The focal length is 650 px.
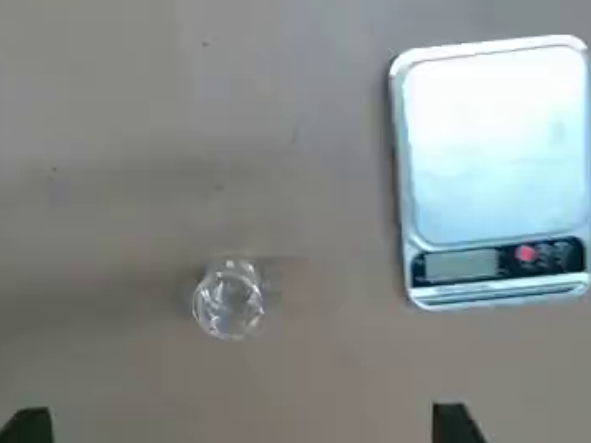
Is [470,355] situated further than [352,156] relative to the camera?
Yes

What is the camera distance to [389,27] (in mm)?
486

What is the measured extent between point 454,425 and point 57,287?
0.458 metres

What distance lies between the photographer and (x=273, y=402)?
1.806 ft

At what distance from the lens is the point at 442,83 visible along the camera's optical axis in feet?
1.536

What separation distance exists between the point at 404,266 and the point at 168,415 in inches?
9.28

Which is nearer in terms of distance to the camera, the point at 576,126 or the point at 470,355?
the point at 576,126

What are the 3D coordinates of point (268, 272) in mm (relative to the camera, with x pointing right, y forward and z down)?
(-22, 526, 41)

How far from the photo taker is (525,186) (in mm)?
486

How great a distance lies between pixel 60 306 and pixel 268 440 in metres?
0.208

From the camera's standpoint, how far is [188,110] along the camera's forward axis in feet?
1.632

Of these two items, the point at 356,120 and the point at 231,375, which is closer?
the point at 356,120

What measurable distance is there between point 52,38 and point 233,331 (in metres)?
0.273

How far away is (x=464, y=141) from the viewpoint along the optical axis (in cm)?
47.8

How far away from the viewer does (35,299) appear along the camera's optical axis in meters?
0.529

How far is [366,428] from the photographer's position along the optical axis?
1.825 feet

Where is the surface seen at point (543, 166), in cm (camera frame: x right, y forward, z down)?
(18.6, 48.2, -4.1)

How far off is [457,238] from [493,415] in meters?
0.167

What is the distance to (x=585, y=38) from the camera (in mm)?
490

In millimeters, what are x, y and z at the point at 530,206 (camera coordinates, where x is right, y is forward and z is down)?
(178, 490, -12)

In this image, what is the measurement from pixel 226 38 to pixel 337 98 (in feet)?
0.319
